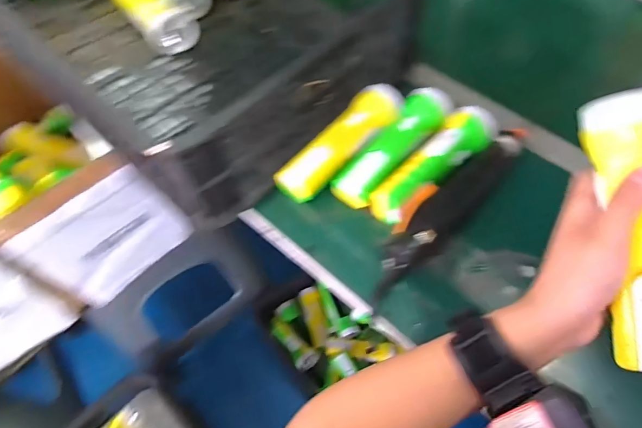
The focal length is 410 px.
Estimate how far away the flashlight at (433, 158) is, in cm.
47.4
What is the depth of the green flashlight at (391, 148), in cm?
48.9
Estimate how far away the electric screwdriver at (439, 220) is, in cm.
46.3
